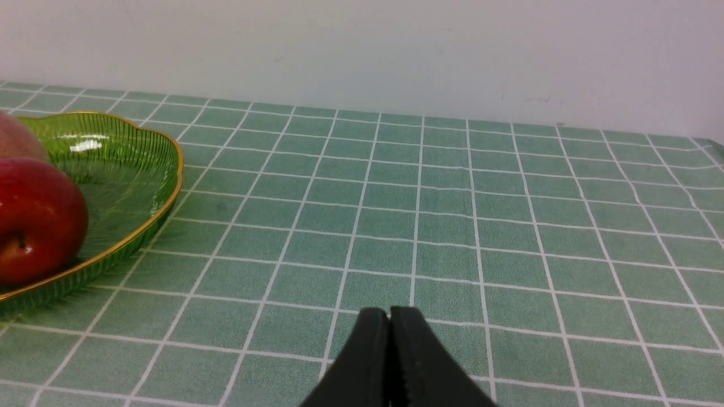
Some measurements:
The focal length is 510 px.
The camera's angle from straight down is 55°.
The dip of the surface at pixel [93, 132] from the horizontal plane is 55°.
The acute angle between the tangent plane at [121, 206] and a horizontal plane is 3°.
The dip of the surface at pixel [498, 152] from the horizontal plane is 0°.
